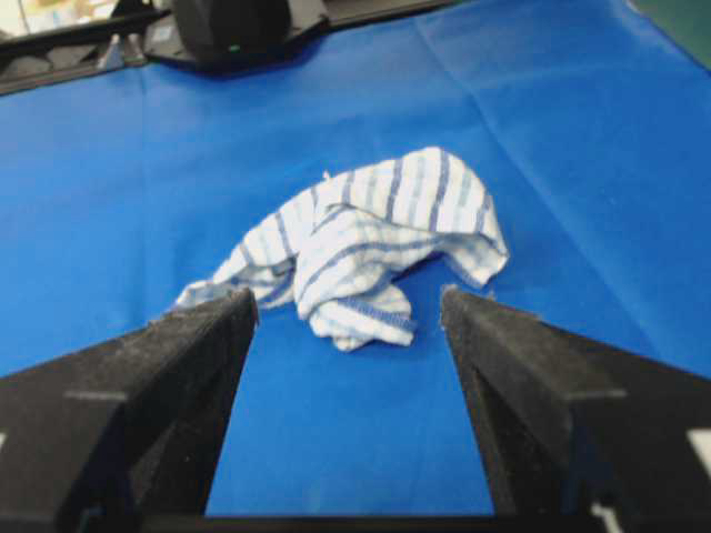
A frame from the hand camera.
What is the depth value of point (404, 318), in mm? 391
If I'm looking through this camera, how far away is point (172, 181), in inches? 22.9
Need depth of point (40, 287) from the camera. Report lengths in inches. 19.4
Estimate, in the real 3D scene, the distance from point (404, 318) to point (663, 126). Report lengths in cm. 29.4
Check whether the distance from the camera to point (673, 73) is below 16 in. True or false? false
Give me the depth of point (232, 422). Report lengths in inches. 14.8
